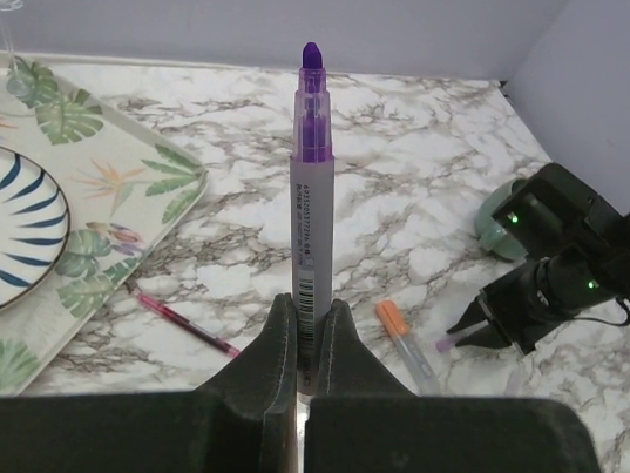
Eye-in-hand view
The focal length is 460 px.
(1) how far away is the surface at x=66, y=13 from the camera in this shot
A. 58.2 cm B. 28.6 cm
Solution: A
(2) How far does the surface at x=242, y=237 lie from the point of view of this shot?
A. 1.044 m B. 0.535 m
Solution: B
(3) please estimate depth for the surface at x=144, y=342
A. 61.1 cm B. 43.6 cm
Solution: B
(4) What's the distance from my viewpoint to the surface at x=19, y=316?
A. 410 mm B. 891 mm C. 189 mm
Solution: A
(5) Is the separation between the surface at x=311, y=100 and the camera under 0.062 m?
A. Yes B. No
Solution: B
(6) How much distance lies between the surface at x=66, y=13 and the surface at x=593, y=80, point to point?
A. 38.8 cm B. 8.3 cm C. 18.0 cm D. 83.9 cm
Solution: D
